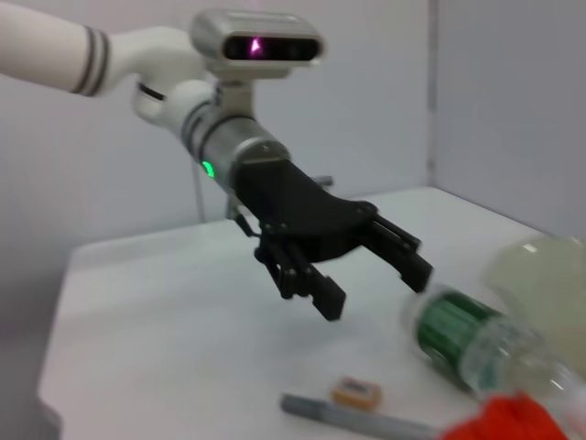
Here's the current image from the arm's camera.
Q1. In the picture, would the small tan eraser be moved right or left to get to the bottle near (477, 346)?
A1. right

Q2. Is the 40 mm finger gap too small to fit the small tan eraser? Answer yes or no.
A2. no

